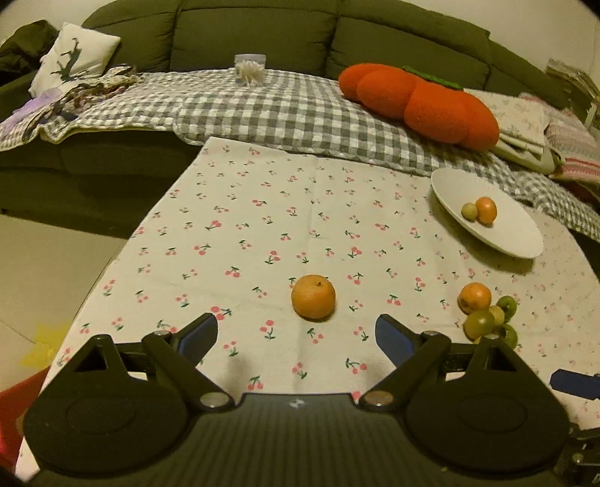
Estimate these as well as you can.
### Wider than 2 cm? I mean the lone orange seen at <313, 296>. Reply YES or NO.
YES

### Which one is closer up, the green sofa seen at <262, 33> or the cherry-print cloth seen at <262, 224>?
cherry-print cloth

### If I'm looking through this camera, how far away is the checked blanket seen at <262, 105> in cm?
43.0

### The lone orange seen at <313, 296> or the orange pumpkin cushion seen at <419, 97>, which one's closer?
lone orange

